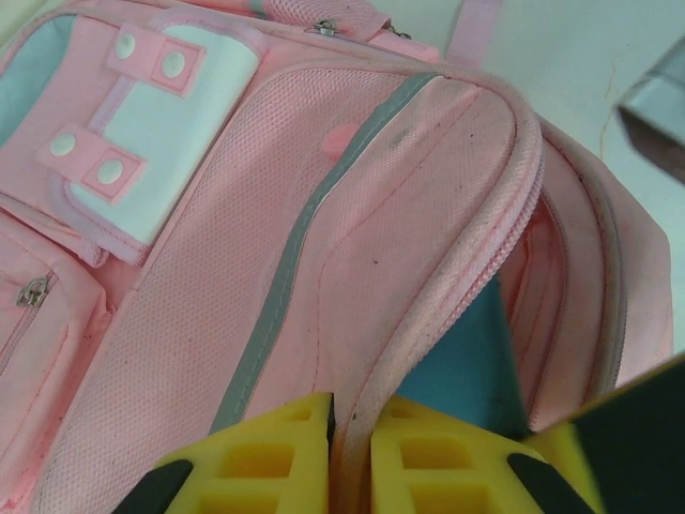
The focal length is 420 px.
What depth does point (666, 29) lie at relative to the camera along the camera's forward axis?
30.1cm

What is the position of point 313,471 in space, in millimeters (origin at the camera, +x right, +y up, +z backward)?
(-4, -31, -60)

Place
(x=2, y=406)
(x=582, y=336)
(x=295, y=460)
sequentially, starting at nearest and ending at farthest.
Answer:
(x=295, y=460) → (x=582, y=336) → (x=2, y=406)

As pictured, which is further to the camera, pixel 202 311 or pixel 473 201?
pixel 202 311

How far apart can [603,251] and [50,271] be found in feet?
0.673

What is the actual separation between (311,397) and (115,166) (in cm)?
14.3

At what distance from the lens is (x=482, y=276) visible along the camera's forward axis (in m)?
0.079

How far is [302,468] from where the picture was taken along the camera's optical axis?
0.061m

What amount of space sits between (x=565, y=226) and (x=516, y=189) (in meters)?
0.053

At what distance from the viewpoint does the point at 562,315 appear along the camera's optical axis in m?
0.124

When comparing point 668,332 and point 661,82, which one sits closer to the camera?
point 661,82

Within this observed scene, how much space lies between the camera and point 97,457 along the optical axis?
0.472 feet

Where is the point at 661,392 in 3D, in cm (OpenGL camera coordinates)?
(6.2, -2.6, -8.1)

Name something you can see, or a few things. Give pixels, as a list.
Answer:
- bag [353, 268]

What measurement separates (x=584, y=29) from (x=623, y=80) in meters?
0.048

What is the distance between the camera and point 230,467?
6.6 centimetres

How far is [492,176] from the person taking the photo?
86 mm

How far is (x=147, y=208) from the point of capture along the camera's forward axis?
0.168 m
